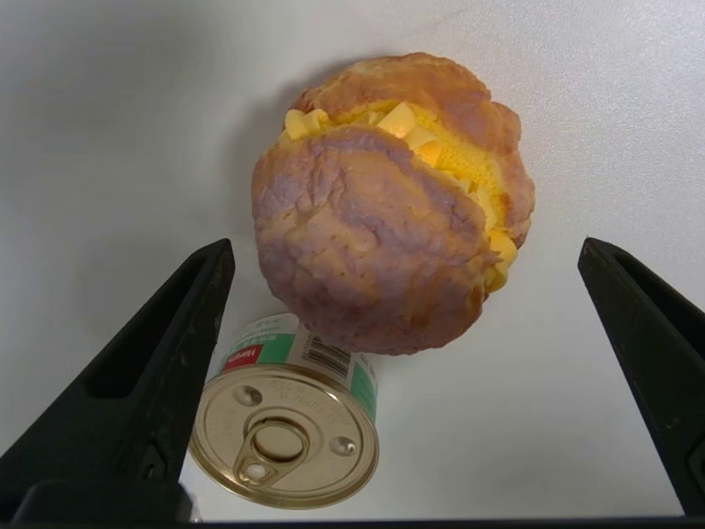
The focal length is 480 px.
* **camera-to-bread bun @ [384, 213] distance:** 10 centimeters.
* **distance camera to pixel [96, 449]:** 7 centimeters.
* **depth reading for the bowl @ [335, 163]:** Can't see any bowl.
